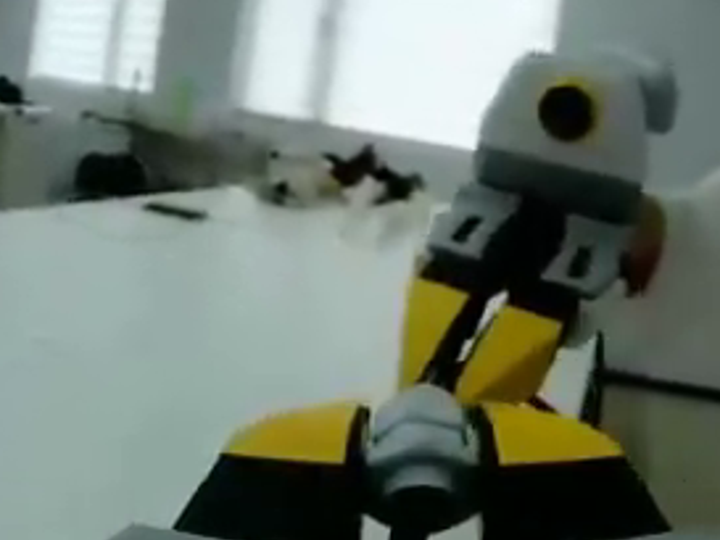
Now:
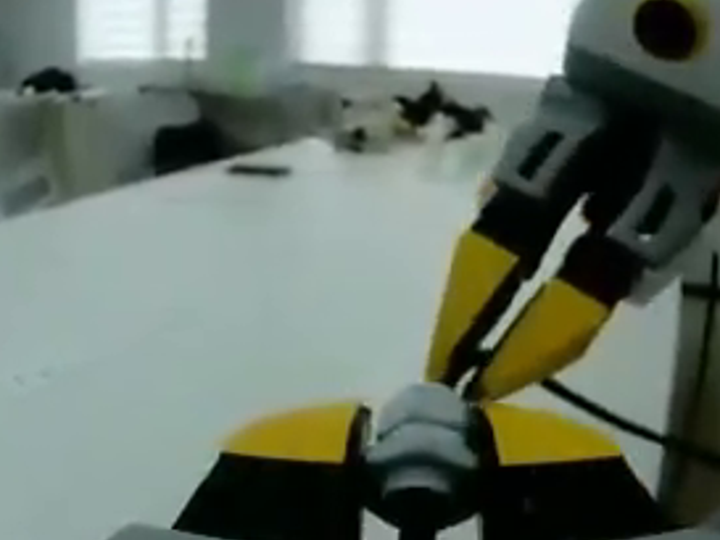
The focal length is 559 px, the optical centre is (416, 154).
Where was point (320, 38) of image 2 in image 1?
[265, 86]
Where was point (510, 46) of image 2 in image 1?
[448, 117]
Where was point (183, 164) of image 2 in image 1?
[107, 194]
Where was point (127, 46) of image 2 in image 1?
[78, 67]
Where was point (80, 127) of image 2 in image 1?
[18, 141]
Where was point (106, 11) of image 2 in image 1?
[63, 29]
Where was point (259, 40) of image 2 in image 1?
[206, 80]
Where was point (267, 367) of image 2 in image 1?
[127, 414]
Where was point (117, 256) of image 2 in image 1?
[10, 277]
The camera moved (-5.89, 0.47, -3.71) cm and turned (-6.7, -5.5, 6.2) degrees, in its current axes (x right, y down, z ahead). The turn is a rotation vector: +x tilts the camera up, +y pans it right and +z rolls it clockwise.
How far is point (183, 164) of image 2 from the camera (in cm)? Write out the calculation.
Same point in image 1: (107, 194)
Lens distortion: too large to triangulate
Depth ≈ 158.6 cm
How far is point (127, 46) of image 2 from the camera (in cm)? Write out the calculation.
Same point in image 1: (78, 67)
Lens distortion: too large to triangulate
Depth ≈ 347.1 cm
